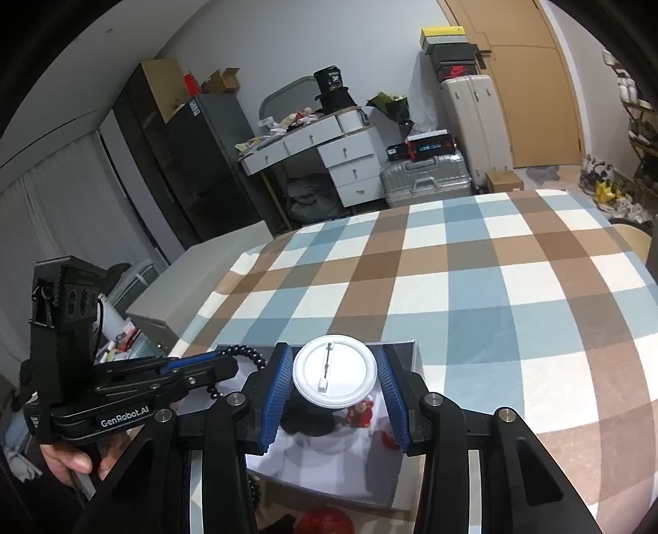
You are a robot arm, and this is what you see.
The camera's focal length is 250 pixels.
Prompt: Which is further off, the white round badge seen at (334,371) or the spot at pixel (287,333)? Reply in plain English.
Response: the spot at pixel (287,333)

Prompt: Which is further off, the spot at pixel (466,163) or the spot at pixel (278,139)? Reply in plain English.
Response: the spot at pixel (278,139)

Prompt: Which is further off, the spot at pixel (345,288) or the spot at pixel (525,122)? Reply in plain English.
Response: the spot at pixel (525,122)

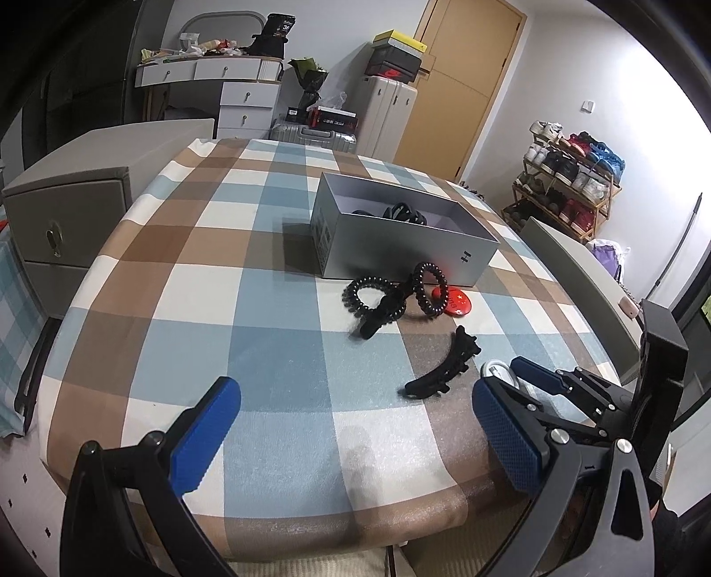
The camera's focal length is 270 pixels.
Prompt: Which is further off, the spot at pixel (281,532) or the spot at pixel (509,460)? Reply in plain English.
Response: the spot at pixel (281,532)

Prompt: Which is further off, the round table seen at (187,284) or the spot at pixel (516,261)? Reply in plain English.
Response: the spot at pixel (516,261)

Prompt: Which is further off, the grey seat seen at (573,270) or the spot at pixel (333,456)? Reply in plain English.
Response: the grey seat seen at (573,270)

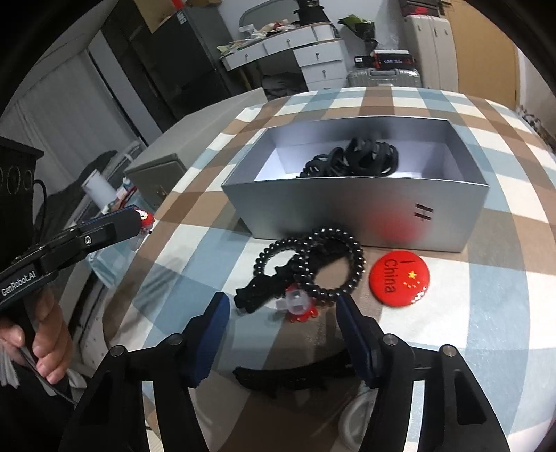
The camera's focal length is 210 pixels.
Prompt: Which is further off, the spot at pixel (281,308) or the long black hair clip seen at (295,377)? Reply in plain English.
Response: the spot at pixel (281,308)

Prompt: Which is further off, the red China badge seen at (400,278) or the white round badge seen at (354,414)? Reply in plain English.
Response: the red China badge

Prompt: Which is further off, the spot at pixel (202,272) or the silver open box seen at (365,212)? Reply in plain English.
Response: the spot at pixel (202,272)

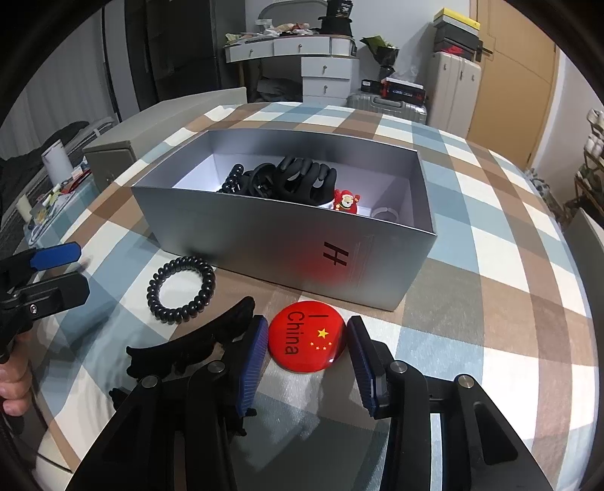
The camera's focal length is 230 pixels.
Prompt: Which is further off, the grey open box seen at (264,234) or the spot at pixel (482,120)? Reply in plain English.
Response: the spot at pixel (482,120)

Prompt: Which is further off, the spot at pixel (335,163) or the spot at pixel (463,108)? Reply in plain English.
Response: the spot at pixel (463,108)

Prompt: Which is further off, the spot at pixel (348,385) or the spot at pixel (139,306)? Reply in plain English.
Response: the spot at pixel (139,306)

